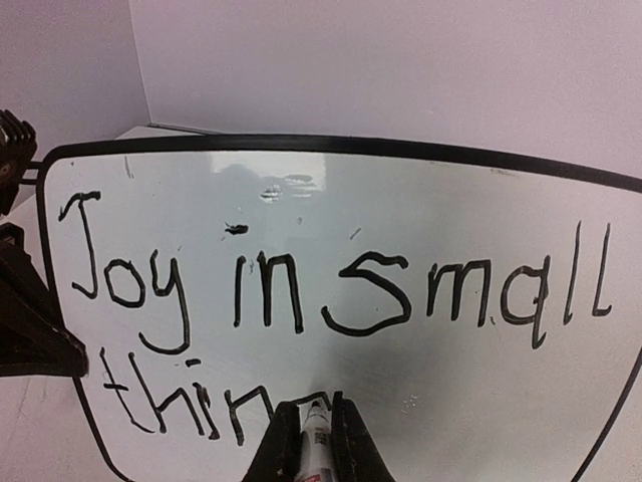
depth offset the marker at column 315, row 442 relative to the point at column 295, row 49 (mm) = -412
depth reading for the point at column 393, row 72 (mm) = 443
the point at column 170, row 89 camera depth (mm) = 638
